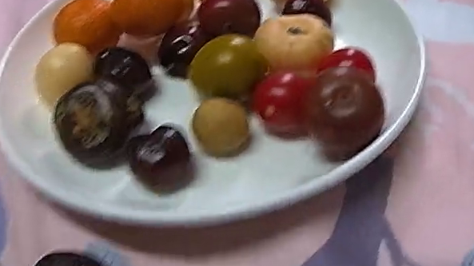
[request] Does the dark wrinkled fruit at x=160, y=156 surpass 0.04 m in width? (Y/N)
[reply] N
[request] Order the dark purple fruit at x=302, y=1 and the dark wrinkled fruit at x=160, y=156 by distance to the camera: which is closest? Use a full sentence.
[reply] The dark purple fruit at x=302, y=1 and the dark wrinkled fruit at x=160, y=156 differ in depth, and the closer of them is the dark wrinkled fruit.
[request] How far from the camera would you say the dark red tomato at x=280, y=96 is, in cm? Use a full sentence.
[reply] In this image, the depth of the dark red tomato at x=280, y=96 is roughly 24.5 cm.
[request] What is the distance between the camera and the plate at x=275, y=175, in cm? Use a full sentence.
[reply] The estimated depth of the plate at x=275, y=175 from the camera is 24.1 cm.
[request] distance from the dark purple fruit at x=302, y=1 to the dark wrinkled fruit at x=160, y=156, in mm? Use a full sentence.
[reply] Going straight from the dark purple fruit at x=302, y=1 to the dark wrinkled fruit at x=160, y=156 covers 145 mm.
